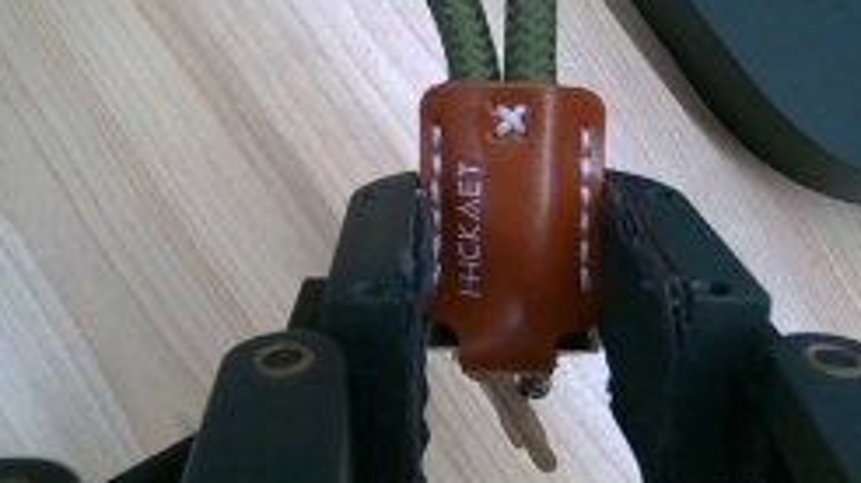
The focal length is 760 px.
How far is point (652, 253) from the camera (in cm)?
8.4
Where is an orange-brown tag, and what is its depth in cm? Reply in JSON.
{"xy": [512, 131], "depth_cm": 9.3}
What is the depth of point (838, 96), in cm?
24.0
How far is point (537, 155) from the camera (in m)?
0.093
